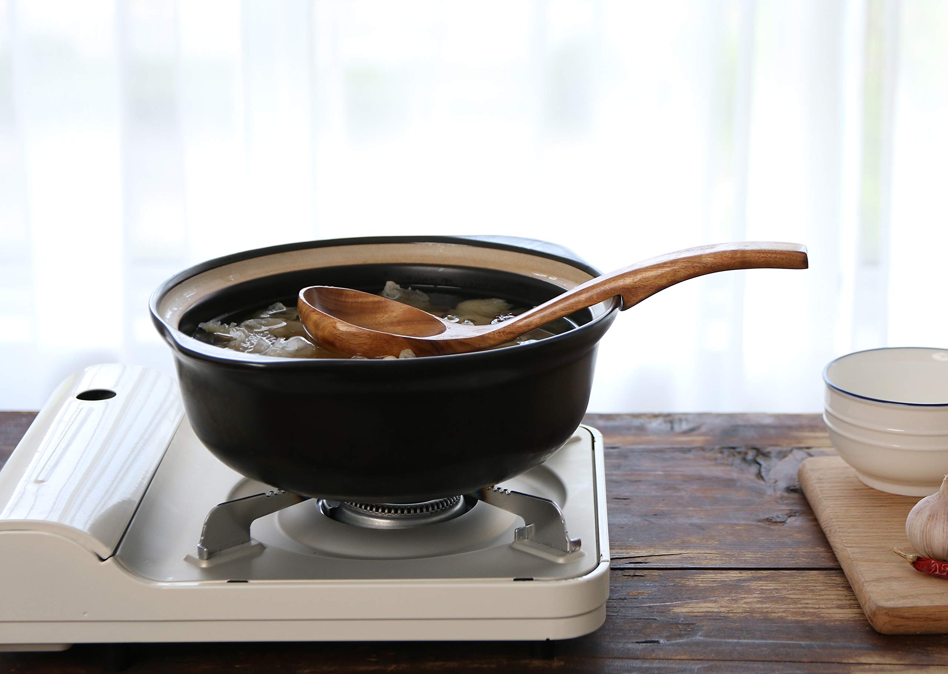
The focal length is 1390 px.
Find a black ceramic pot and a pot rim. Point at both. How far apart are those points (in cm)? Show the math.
Black ceramic pot: at (382, 396), depth: about 67.9 cm
Pot rim: at (273, 361), depth: about 66.7 cm
Offset across the image: about 5.4 cm
Depth offset = 67.9 - 66.7 = 1.2 cm
Straight-line distance = sqrt(offset across the image^2 + depth offset^2) = sqrt(5.4^2 + 1.2^2) = 5.5 cm
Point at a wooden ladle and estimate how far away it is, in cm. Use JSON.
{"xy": [441, 337], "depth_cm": 81.6}
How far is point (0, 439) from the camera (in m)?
1.002
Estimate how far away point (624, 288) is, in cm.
76.5
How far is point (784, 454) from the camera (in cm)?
98.4
